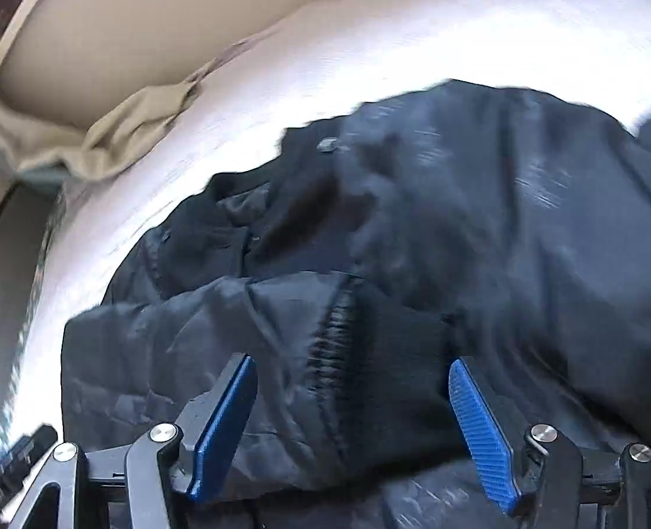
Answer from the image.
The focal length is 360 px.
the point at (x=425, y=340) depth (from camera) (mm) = 157
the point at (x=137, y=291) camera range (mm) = 332
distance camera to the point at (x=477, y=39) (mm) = 288
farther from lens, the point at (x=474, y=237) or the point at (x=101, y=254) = point at (x=101, y=254)
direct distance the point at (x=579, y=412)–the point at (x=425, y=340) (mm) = 76
